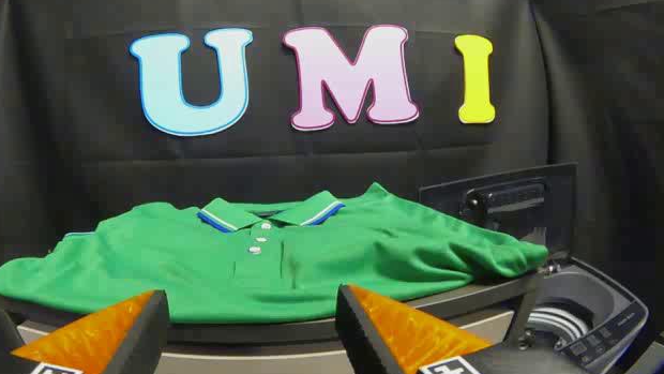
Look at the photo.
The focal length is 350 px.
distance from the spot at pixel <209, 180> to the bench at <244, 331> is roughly 72.3 cm
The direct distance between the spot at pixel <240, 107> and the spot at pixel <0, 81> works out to 76.4 cm.
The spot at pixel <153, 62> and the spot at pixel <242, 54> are 24.4 cm apart.
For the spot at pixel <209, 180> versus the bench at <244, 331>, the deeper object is the spot at pixel <209, 180>.
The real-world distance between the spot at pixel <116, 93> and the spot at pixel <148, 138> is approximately 17.3 cm.
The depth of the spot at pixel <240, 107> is 86.8 cm.
